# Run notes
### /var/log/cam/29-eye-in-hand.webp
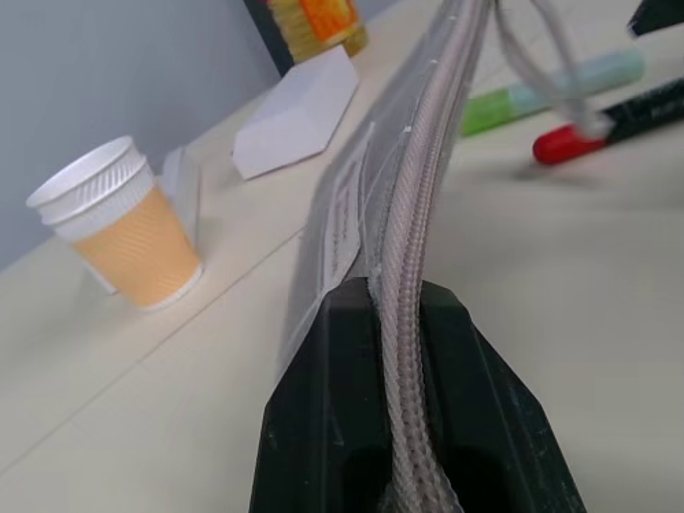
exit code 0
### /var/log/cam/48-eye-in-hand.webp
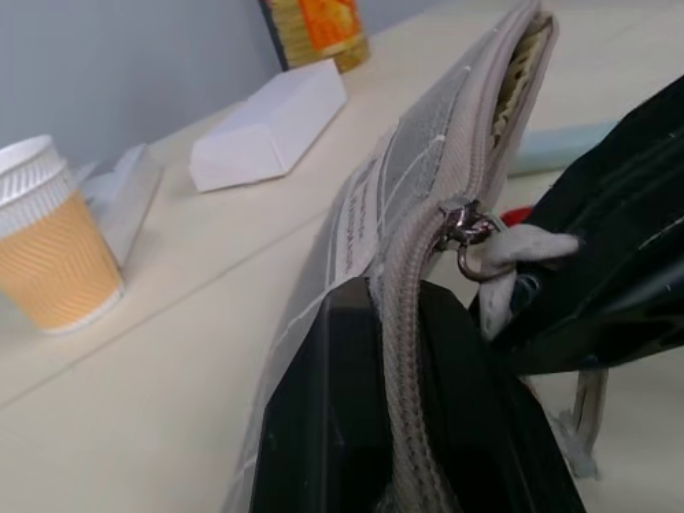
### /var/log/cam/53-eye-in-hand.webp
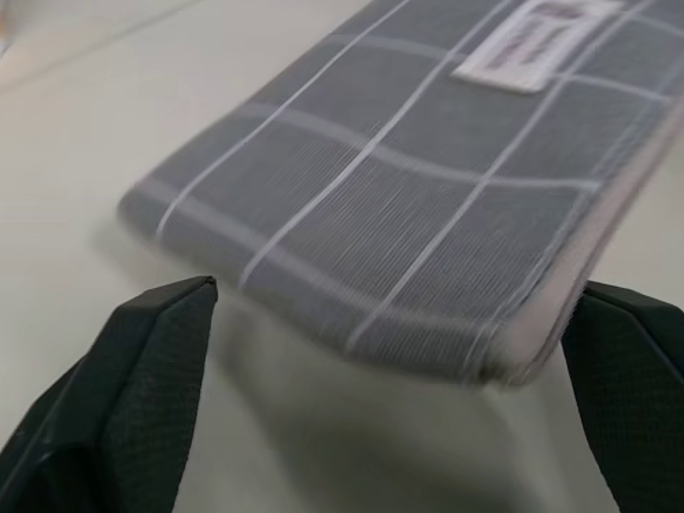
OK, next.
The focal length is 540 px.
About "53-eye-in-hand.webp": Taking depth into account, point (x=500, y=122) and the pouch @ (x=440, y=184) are 2.6 cm apart.
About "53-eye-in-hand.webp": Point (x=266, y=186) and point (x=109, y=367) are 7.6 cm apart.
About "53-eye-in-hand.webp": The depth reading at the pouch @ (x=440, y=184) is 12.2 cm.
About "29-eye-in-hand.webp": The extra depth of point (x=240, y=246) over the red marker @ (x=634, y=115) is 11.2 cm.
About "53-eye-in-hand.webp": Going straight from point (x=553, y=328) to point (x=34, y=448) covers 7.6 cm.
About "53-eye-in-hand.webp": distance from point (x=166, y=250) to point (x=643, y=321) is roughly 10.4 cm
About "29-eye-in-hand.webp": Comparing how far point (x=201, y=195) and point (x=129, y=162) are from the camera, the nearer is point (x=129, y=162).
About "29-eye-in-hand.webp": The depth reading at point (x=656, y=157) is 25.1 cm.
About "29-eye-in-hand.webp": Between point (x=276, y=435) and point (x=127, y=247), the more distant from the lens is point (x=127, y=247).
